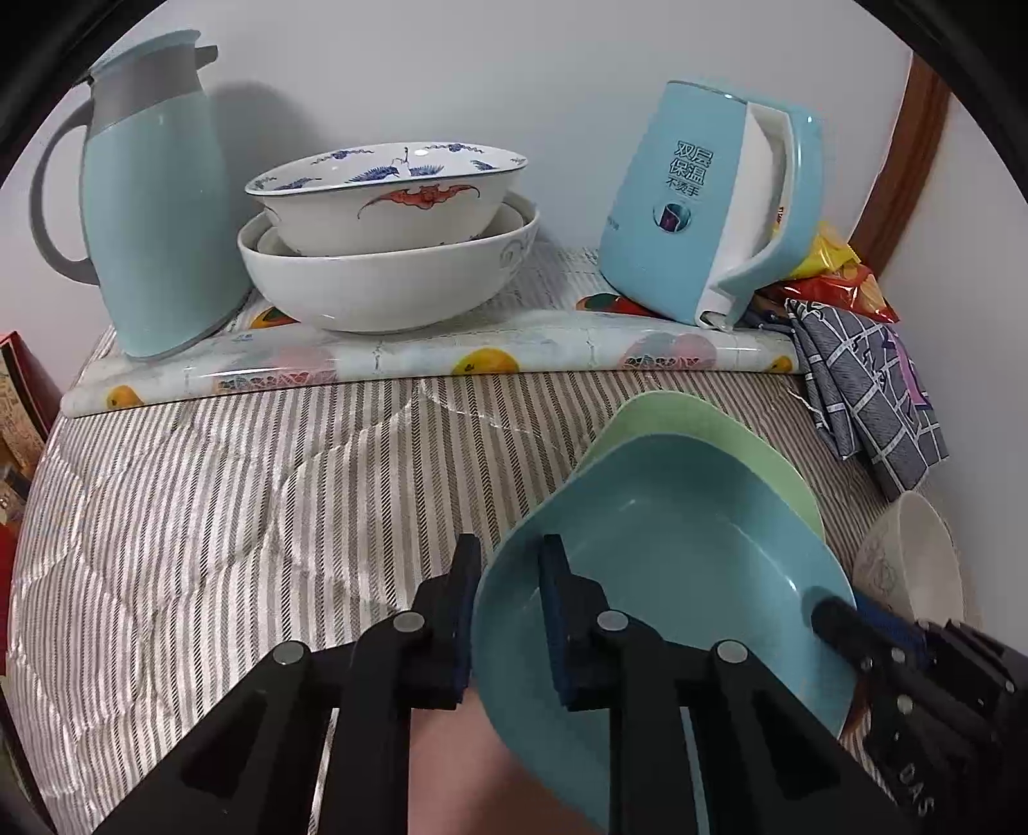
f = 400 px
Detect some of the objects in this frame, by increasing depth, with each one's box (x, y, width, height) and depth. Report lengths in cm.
- blue floral white bowl: [245, 142, 282, 114]; 14.9 cm
- large white bowl: [237, 194, 301, 139]; 17.8 cm
- light green bowl: [576, 391, 249, 150]; 20.3 cm
- blue electric kettle: [599, 81, 224, 249]; 20.8 cm

